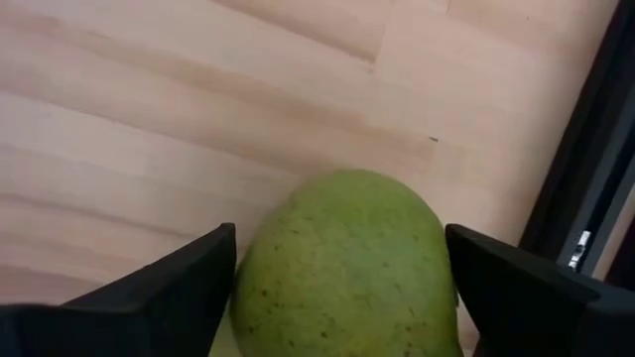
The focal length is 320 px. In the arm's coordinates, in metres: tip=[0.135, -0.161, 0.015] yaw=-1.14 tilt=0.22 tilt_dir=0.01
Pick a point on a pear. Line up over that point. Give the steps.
Pear: at (346, 263)
Going straight down, the gripper lands at: (346, 234)
Offset right in the image ≈ -0.006 m
Offset up in the image ≈ 0.004 m
Image right, in the arm's axes = (cos(yaw), sin(yaw)) = (cos(-1.14), sin(-1.14)) = (0.418, -0.909)
Image up, in the arm's axes = (-sin(yaw), cos(yaw)) = (0.909, 0.418)
Move = offset right × image right + offset up × image up = -0.006 × (0.418, -0.909) + 0.004 × (0.909, 0.418) = (0.001, 0.007) m
Target = tip + move = (0.135, -0.161) + (0.001, 0.007) = (0.136, -0.154) m
Length of the move = √(0.001² + 0.007²) = 0.007 m
Already lined up (within 0.02 m)? 0.007 < 0.02, so yes
